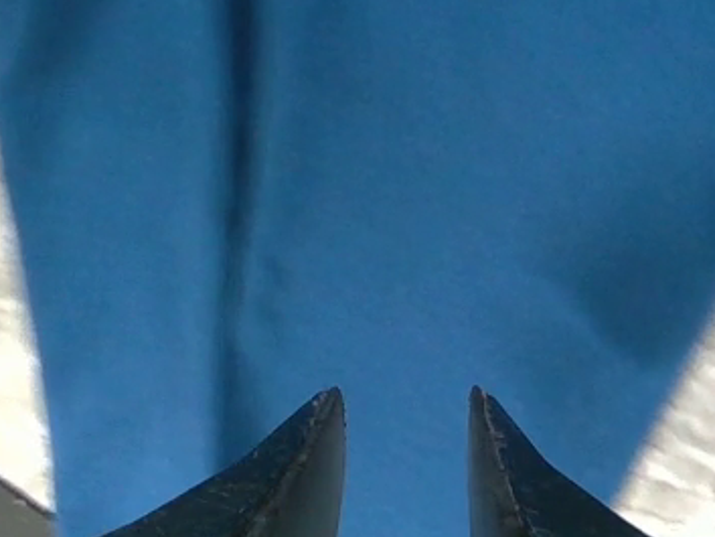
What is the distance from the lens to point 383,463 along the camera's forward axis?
235 millimetres

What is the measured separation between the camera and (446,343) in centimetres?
20.3

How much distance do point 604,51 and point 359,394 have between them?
0.118 meters

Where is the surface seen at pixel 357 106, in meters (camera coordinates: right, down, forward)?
(0.000, -0.037, 0.184)

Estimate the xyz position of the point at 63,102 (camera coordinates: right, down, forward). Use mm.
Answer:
(-79, -45, 227)

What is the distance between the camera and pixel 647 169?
15.5 centimetres

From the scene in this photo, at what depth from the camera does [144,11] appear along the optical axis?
0.650 feet

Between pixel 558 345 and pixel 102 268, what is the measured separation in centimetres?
14.6

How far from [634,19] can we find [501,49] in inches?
1.09

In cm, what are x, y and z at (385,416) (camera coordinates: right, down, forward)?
(0.8, 4.2, 22.5)

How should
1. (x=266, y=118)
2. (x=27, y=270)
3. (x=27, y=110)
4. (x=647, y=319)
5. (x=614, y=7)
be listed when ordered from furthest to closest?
1. (x=27, y=270)
2. (x=27, y=110)
3. (x=266, y=118)
4. (x=647, y=319)
5. (x=614, y=7)

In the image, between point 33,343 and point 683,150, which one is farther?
point 33,343

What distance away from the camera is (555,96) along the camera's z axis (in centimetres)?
15.9

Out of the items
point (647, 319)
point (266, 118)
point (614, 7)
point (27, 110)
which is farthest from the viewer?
point (27, 110)

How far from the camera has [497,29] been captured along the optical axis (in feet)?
0.524

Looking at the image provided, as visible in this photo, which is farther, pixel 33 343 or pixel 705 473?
pixel 33 343

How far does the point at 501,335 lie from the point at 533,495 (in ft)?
0.333

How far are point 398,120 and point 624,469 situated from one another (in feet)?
0.337

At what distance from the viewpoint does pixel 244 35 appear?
0.190m

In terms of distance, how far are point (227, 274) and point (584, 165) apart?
0.106m

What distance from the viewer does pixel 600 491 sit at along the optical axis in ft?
0.655

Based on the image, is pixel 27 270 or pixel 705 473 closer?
pixel 705 473

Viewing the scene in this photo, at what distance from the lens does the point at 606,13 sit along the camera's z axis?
0.480ft
